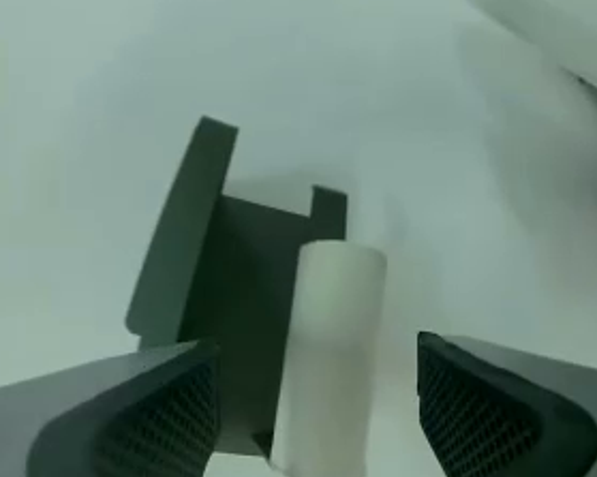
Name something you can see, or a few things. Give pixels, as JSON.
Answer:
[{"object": "holder", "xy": [223, 272]}, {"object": "old roll", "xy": [328, 351]}]

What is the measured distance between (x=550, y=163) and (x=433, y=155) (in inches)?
9.00

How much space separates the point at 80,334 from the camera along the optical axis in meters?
0.196

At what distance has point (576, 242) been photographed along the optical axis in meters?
0.364

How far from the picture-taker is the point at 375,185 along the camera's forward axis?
0.301 m

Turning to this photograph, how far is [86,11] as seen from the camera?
0.267 m

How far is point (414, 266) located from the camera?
11.48 inches

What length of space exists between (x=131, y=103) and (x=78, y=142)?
0.059 meters

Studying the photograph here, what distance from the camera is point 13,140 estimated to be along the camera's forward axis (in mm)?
215

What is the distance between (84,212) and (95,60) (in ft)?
0.536

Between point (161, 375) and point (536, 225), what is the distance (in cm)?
43.2

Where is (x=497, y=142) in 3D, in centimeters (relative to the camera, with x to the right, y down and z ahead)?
(26.1, -11.8, 36.6)

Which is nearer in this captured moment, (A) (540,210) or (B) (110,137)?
(B) (110,137)

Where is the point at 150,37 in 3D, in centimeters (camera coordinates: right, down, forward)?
(-15.8, -20.5, 27.9)

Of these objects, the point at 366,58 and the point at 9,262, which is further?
the point at 366,58

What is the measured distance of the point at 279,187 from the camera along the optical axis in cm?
26.8

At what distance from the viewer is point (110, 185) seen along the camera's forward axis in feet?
0.761
